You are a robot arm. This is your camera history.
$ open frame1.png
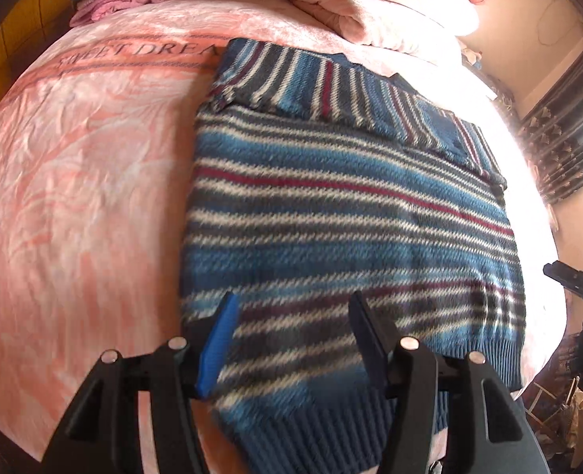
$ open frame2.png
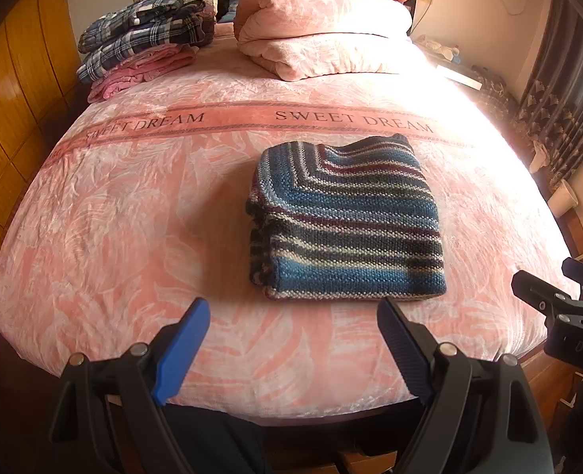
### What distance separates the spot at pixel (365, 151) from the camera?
37.8 cm.

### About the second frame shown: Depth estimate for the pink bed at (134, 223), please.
35.2 cm.

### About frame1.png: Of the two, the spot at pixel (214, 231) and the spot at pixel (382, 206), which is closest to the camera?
The spot at pixel (214, 231).

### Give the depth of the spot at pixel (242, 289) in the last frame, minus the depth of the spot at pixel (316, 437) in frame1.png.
16.7 cm.

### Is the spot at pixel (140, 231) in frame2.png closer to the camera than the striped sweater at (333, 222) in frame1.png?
No.

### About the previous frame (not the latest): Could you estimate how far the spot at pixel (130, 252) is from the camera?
16.3 cm.

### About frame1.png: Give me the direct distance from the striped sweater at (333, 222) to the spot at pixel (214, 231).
10.2 cm.

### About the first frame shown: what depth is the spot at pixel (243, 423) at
12.9 cm.

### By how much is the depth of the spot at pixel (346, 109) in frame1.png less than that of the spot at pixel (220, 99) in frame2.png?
29.4 cm.

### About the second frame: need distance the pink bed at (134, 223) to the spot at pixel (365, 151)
40.9 cm.

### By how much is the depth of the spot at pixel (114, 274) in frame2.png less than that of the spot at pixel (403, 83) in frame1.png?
7.0 cm.

